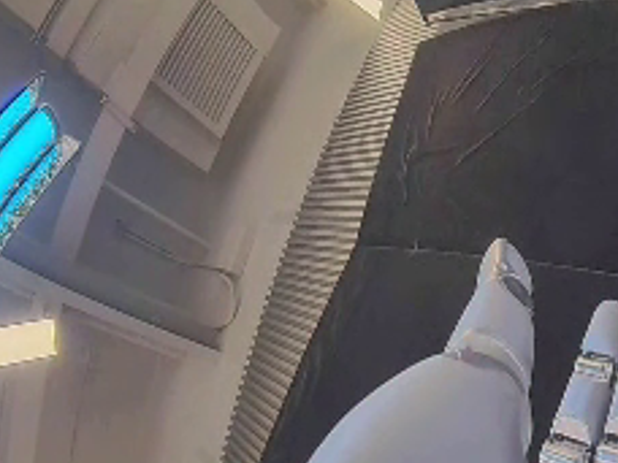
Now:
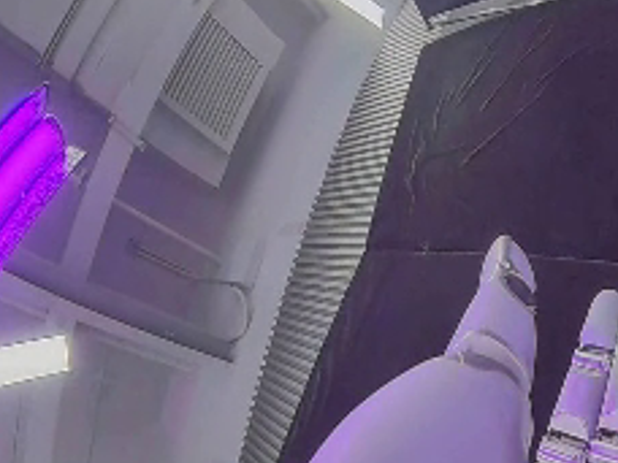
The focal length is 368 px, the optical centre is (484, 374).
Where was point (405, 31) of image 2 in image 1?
[401, 26]
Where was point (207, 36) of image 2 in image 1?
[202, 19]
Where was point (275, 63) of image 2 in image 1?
[269, 49]
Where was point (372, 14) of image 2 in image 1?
[370, 6]
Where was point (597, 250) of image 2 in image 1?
[594, 260]
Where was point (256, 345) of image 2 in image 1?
[243, 334]
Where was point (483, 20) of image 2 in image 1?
[481, 20]
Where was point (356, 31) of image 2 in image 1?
[352, 20]
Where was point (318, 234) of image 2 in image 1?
[309, 225]
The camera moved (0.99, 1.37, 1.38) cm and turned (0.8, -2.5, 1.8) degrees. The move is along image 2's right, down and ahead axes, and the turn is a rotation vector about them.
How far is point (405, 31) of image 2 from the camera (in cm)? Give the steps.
Same point in image 1: (401, 26)
Lens distortion: too large to triangulate
Depth ≈ 137.7 cm
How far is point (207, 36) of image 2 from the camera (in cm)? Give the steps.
Same point in image 1: (202, 19)
Lens distortion: too large to triangulate
Depth ≈ 135.6 cm
